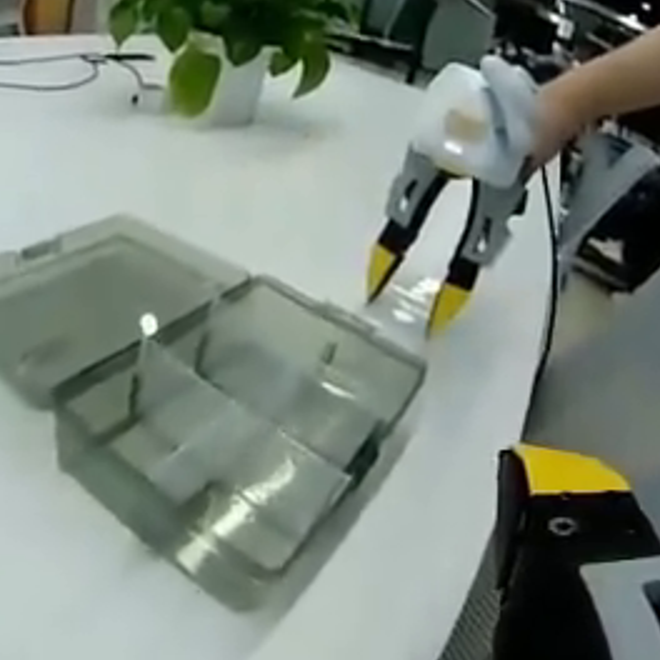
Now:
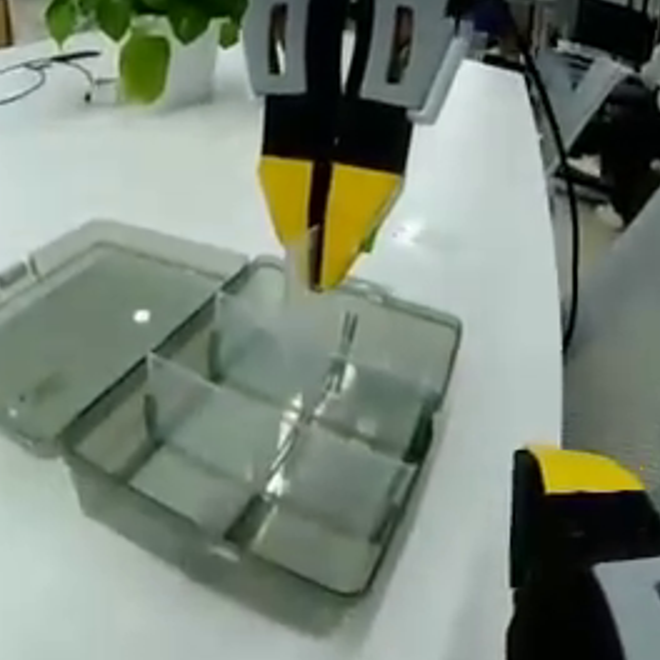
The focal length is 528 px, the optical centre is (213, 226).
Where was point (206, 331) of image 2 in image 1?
[199, 329]
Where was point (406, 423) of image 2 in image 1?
[354, 442]
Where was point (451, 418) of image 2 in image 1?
[398, 446]
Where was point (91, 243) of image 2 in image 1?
[112, 235]
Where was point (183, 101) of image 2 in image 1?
[225, 120]
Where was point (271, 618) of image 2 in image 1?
[201, 586]
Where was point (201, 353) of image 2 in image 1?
[191, 348]
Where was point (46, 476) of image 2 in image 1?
[35, 425]
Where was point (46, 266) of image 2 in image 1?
[69, 247]
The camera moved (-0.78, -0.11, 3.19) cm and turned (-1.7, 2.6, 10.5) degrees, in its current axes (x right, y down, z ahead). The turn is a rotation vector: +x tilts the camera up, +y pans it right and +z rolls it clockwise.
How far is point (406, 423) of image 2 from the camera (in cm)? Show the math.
Match in image 1: (354, 442)
Lens distortion: too large to triangulate
Depth ≈ 23.6 cm
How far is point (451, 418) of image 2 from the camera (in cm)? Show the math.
Match in image 1: (398, 446)
Lens distortion: too large to triangulate
Depth ≈ 24.0 cm
